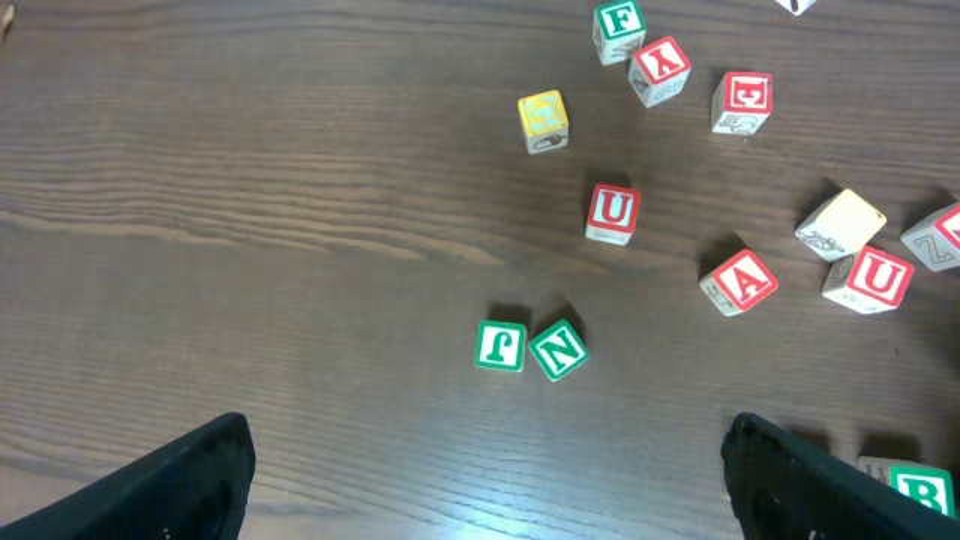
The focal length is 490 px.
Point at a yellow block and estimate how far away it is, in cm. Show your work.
Pixel: (542, 107)
Endpoints: (523, 119), (563, 108)
Span in the image = sqrt((563 - 523)**2 + (119 - 108)**2) = 41 px
Physical span ~ 2.9 cm
Distance from the camera = focal length * physical span / span in the image = 490 * 2.9 / 41 = 34.7 cm
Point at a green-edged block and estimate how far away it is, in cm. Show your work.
Pixel: (558, 350)
Endpoints: (545, 330), (572, 370)
Span in the image = sqrt((572 - 545)**2 + (370 - 330)**2) = 48 px
Physical span ~ 3.0 cm
Distance from the camera = focal length * physical span / span in the image = 490 * 3.0 / 48 = 30.6 cm
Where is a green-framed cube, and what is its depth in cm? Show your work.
Pixel: (621, 36)
Endpoints: (594, 37), (645, 24)
Span in the image = sqrt((645 - 594)**2 + (37 - 24)**2) = 53 px
Physical span ~ 3.6 cm
Distance from the camera = focal length * physical span / span in the image = 490 * 3.6 / 53 = 33.3 cm
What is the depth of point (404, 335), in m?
0.36
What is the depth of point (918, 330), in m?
0.31
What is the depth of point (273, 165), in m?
0.40
